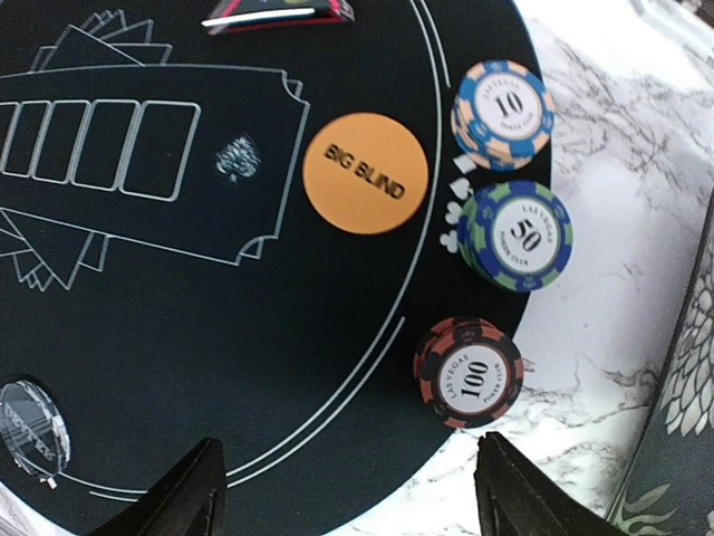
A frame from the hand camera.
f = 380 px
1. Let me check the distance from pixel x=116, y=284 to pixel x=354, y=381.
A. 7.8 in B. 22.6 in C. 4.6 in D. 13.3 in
C
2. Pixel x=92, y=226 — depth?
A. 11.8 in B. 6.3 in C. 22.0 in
B
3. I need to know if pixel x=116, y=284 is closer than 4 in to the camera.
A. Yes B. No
B
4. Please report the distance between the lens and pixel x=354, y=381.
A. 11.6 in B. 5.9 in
B
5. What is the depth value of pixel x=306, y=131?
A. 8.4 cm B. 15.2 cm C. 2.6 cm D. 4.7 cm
B
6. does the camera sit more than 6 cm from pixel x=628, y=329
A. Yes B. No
A
